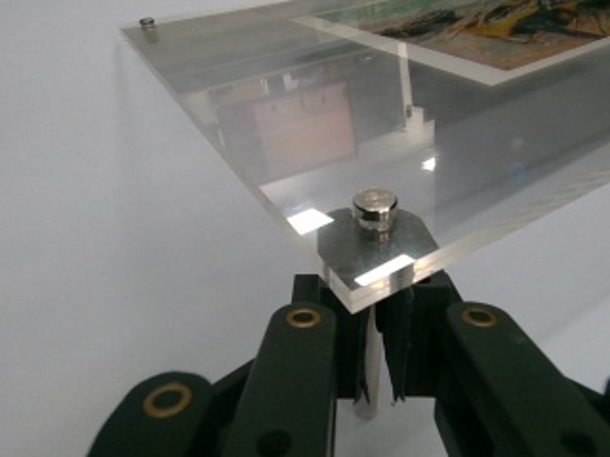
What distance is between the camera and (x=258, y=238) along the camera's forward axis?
0.503 ft

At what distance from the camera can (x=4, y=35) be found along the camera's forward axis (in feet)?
0.799

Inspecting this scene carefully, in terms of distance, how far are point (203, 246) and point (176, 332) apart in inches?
1.31

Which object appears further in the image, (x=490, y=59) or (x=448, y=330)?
(x=490, y=59)

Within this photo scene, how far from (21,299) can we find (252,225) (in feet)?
0.257

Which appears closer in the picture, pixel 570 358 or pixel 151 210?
pixel 570 358

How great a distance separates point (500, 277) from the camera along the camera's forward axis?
0.470ft

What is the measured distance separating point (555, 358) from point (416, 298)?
81 millimetres

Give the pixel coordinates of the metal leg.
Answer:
(372, 387)

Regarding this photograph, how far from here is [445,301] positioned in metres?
0.076

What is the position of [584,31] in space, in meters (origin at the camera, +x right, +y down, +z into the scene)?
(0.108, -0.077, 0.155)

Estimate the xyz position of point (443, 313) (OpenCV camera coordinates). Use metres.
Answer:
(0.025, 0.015, 0.074)

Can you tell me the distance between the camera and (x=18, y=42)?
23.9cm

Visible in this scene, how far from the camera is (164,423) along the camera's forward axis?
2.09 inches

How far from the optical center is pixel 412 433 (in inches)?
4.38

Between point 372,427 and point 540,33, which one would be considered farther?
point 540,33

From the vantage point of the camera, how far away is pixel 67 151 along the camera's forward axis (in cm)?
18.1

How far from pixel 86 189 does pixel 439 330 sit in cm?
14.9
